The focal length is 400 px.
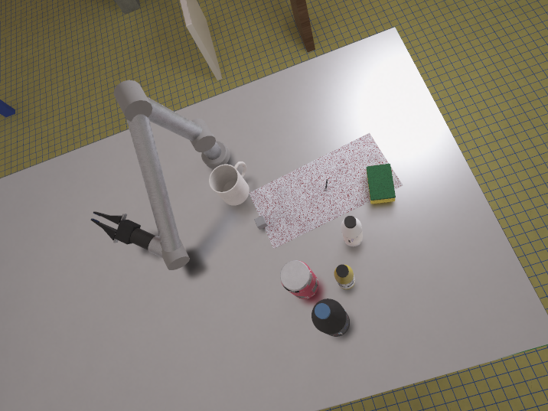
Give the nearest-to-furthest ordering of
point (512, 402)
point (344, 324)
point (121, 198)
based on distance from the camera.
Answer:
point (344, 324) < point (121, 198) < point (512, 402)

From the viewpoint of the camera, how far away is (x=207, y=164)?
1302mm

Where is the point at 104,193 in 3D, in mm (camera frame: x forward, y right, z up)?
(1398, -586, 42)

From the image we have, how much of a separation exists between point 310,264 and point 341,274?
0.187 m

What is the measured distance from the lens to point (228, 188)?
4.222ft

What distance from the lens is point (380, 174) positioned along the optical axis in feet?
3.778

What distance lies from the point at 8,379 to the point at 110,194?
639mm

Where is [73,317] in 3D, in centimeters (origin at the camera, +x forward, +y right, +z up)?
(126.3, -62.3, -34.8)

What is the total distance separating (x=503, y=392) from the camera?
1661 mm

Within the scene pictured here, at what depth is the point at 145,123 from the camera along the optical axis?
3.236ft

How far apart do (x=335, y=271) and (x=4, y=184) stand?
1295 millimetres

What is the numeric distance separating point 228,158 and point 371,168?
0.460m

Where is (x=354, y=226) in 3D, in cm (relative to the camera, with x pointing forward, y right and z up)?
(100.7, 20.2, -5.2)

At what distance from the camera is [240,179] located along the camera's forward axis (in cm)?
119.1

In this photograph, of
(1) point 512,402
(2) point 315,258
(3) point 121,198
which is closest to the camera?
(2) point 315,258

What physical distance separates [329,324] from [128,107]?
668 millimetres

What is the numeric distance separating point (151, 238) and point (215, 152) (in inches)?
12.85

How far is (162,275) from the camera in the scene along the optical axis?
1242 mm

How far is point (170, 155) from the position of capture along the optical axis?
1.387 meters

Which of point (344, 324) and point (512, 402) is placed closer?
point (344, 324)

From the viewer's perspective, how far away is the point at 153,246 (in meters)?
1.168

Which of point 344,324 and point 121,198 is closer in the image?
point 344,324

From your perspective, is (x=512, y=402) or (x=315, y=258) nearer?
(x=315, y=258)
